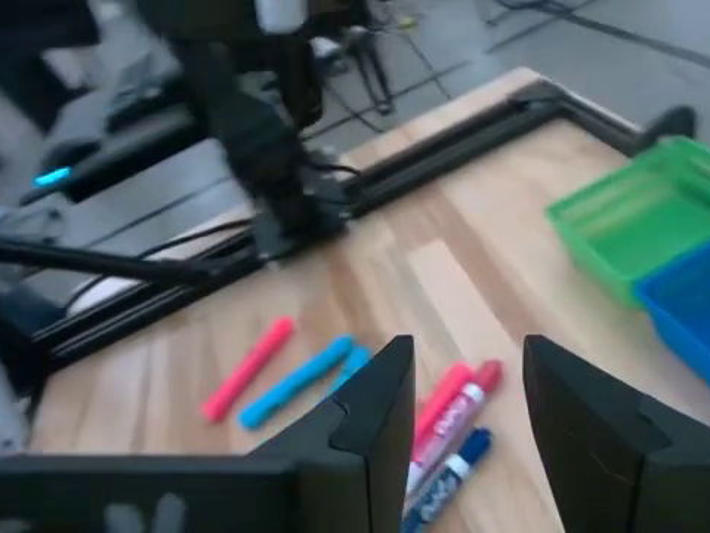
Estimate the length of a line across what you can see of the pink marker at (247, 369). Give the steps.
Physical size: about 12.2 cm
Edge pixels: (207, 419), (291, 317)
Size in pixels = sqrt((291 - 207)^2 + (419 - 317)^2) = 132 px
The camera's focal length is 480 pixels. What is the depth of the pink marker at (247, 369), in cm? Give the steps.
Distance from the camera = focal length * physical size / size in pixels = 480 * 12.2 / 132 = 44.4 cm
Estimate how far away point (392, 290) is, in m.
0.501
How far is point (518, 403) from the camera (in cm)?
37.1
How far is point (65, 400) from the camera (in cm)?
54.1
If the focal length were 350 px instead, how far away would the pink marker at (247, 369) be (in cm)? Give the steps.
Distance from the camera = focal length * physical size / size in pixels = 350 * 12.2 / 132 = 32.3 cm
